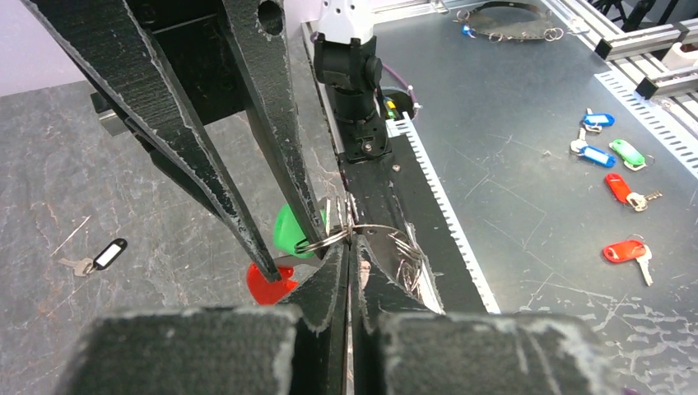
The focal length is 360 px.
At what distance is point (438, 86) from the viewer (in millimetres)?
616

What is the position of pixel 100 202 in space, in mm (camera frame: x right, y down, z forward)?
(-378, 5, 524)

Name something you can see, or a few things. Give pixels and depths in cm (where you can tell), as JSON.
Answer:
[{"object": "green-tagged key", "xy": [289, 231]}, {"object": "metal bench", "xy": [527, 206], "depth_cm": 47.1}, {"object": "black-tagged key", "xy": [107, 254], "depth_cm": 46.9}]

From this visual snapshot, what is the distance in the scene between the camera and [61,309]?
17.10 inches

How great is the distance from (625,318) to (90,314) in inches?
24.43

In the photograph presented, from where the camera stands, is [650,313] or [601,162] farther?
[601,162]

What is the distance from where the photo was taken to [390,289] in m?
0.090

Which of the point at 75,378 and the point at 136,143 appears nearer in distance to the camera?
the point at 75,378

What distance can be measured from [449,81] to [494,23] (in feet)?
0.644

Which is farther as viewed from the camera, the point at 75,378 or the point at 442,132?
the point at 442,132

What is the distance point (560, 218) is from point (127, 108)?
0.492 metres

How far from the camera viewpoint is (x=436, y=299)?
41.0 centimetres

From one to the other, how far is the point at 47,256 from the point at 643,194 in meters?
0.807

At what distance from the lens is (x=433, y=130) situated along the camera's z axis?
1.834 ft

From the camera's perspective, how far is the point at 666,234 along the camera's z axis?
1.433 ft

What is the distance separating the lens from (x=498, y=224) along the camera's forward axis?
0.461m

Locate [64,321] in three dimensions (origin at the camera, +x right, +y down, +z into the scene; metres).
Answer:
(-0.350, 0.148, 0.425)

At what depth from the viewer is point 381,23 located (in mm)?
738
